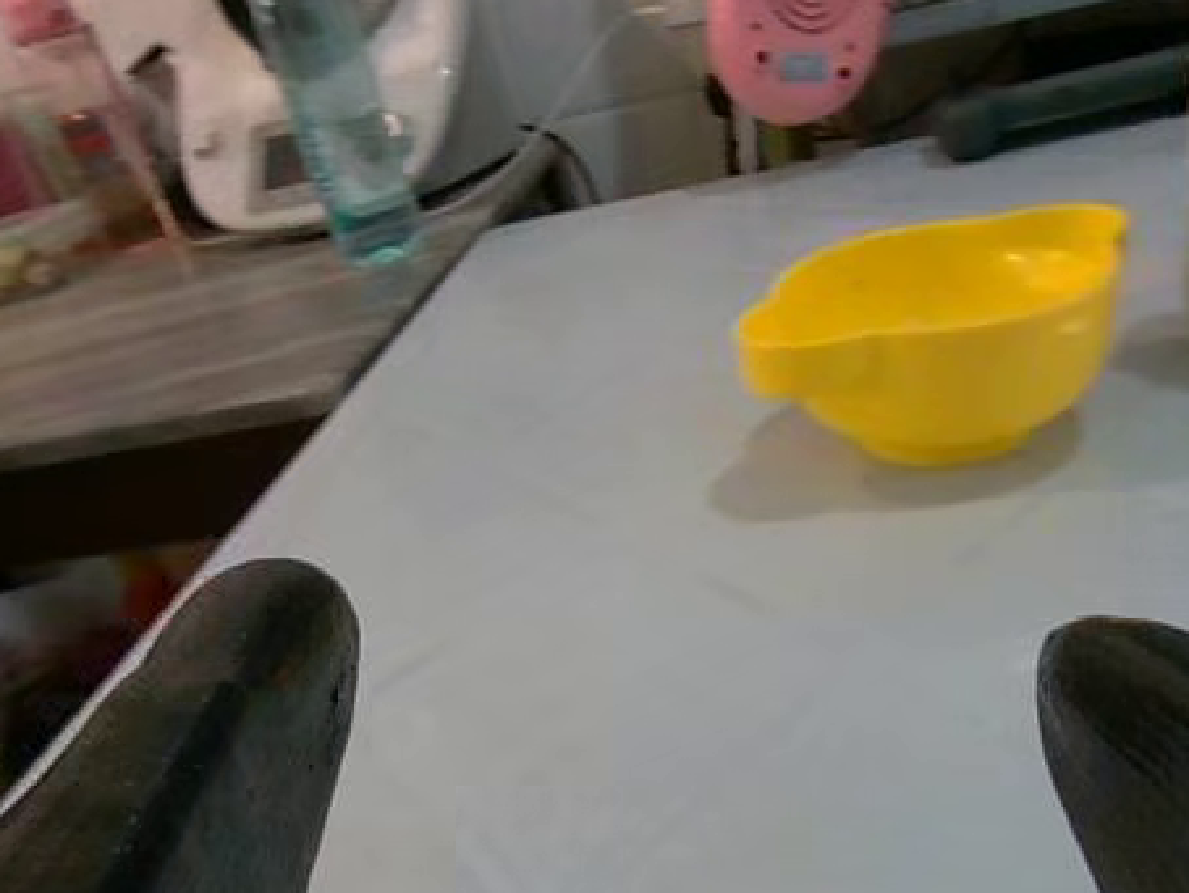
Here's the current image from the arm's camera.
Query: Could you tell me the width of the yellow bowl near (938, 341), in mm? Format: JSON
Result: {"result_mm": 107}
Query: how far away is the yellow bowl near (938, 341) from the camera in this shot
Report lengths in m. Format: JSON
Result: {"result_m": 0.290}
